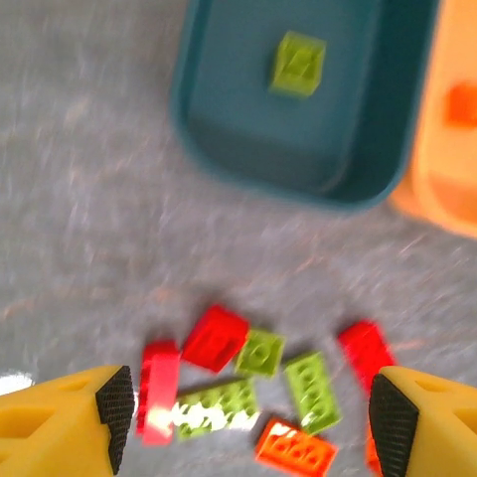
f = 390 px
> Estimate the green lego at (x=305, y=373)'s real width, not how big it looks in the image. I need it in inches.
1.3
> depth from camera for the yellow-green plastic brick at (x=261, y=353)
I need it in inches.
11.7
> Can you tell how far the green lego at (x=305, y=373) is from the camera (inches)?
12.5
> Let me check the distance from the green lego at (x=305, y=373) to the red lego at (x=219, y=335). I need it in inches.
3.5
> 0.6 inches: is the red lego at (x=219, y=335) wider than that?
Yes
